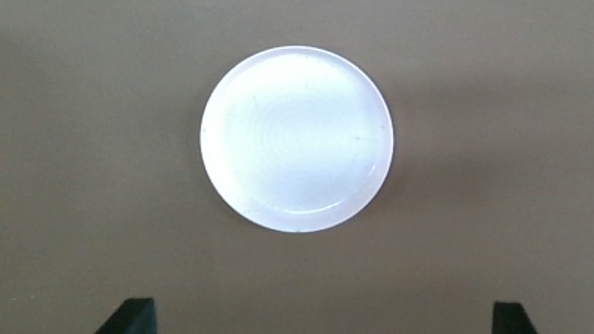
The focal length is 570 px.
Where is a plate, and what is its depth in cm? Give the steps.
Position in the image: (297, 135)
Edges: (200, 138), (392, 138)
Apparent size = 392 - 200 = 192 px
Actual size: about 18.5 cm
Depth = focal length * actual size / apparent size = 570 * 18.5 / 192 = 54.9 cm
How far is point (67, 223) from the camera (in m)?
0.58
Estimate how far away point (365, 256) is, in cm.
59.5
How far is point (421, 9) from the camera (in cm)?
55.0
